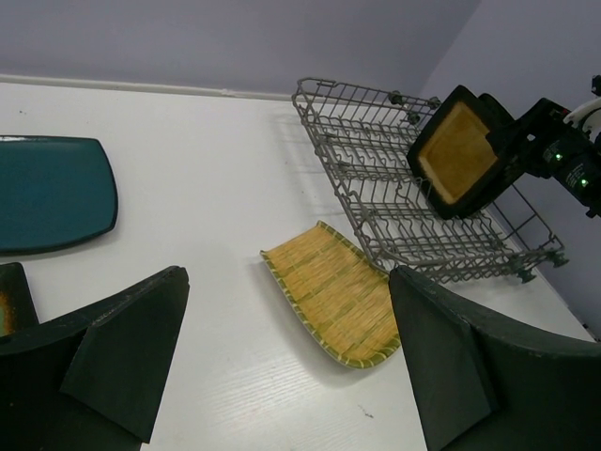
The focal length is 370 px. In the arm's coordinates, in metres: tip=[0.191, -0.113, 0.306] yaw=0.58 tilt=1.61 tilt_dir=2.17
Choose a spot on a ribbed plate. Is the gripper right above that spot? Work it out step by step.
Ribbed plate: at (332, 293)
Going straight down, the gripper lands at: (194, 434)
Gap right in the picture ≈ 0.156 m
Gap up in the picture ≈ 0.191 m
Picture right, in the arm's axes = (cos(yaw), sin(yaw)) = (cos(0.58), sin(0.58)) = (0.836, 0.548)
Picture up, in the arm's axes = (-sin(yaw), cos(yaw)) = (-0.548, 0.836)
Move = gap right · picture right + gap up · picture up = 0.156 · (0.836, 0.548) + 0.191 · (-0.548, 0.836) = (0.026, 0.245) m
New position = tip + move = (0.191, -0.113) + (0.026, 0.245) = (0.217, 0.132) m
Distance to move = √(0.026² + 0.245²) = 0.246 m
Lined up (within 0.02 m)? 0.246 ≥ 0.02, so no
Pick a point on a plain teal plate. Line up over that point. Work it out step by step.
Plain teal plate: at (52, 193)
Going straight down, the gripper lands at: (194, 434)
Gap right in the picture ≈ -0.224 m
Gap up in the picture ≈ 0.245 m
Picture right, in the arm's axes = (cos(yaw), sin(yaw)) = (cos(0.58), sin(0.58)) = (0.836, 0.548)
Picture up, in the arm's axes = (-sin(yaw), cos(yaw)) = (-0.548, 0.836)
Move = gap right · picture right + gap up · picture up = -0.224 · (0.836, 0.548) + 0.245 · (-0.548, 0.836) = (-0.322, 0.082) m
New position = tip + move = (0.191, -0.113) + (-0.322, 0.082) = (-0.131, -0.031) m
Distance to move = √((-0.322)² + 0.082²) = 0.332 m
Lined up before the move (within 0.02 m)? 0.332 ≥ 0.02, so no
